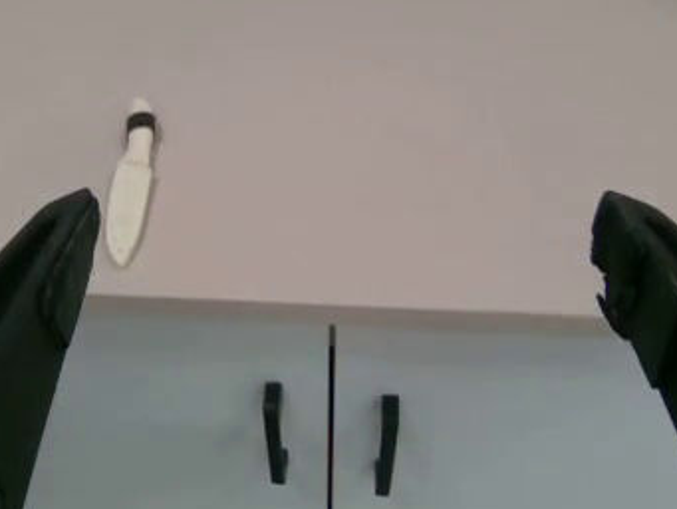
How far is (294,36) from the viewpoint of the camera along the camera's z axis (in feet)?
1.96

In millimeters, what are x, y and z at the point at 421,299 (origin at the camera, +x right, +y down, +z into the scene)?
(47, 25, 373)

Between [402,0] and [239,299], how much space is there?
1.399 ft

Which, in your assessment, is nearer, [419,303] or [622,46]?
[419,303]

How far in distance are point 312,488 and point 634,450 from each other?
237mm

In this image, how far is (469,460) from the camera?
1.567 feet

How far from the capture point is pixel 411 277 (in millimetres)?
384

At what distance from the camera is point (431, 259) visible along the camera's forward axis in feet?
1.30

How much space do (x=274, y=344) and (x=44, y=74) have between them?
32.6 centimetres

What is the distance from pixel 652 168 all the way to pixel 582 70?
13.9 centimetres

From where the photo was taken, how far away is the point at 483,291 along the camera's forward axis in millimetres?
379

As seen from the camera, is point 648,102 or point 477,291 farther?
point 648,102

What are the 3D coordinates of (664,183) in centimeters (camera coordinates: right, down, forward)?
(22.4, -4.9, 45.6)

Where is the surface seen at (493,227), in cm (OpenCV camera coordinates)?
(9.8, -1.7, 41.8)

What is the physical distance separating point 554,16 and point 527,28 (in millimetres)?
47

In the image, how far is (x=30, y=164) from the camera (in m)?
0.44

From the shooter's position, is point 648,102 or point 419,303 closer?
point 419,303

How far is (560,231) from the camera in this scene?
0.42 meters

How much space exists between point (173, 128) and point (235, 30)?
16.7cm

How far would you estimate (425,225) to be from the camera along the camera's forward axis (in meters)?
0.42

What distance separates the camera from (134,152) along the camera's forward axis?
0.44m
